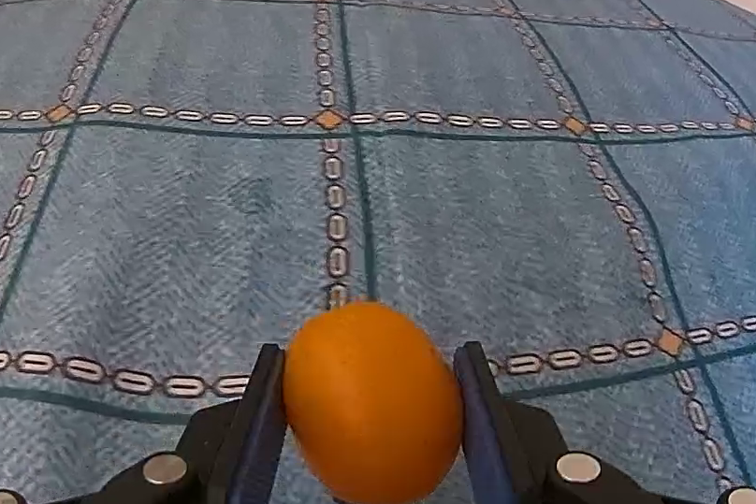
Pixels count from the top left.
Operator: Before I do anything, I need to know how wide the orange fruit @ 369,390 is.
Robot: 0.033 m
Operator: Find the depth of the blue checked cloth.
Robot: 0.192 m
Operator: How far does the camera sit from the orange fruit @ 369,390?
Robot: 0.101 m
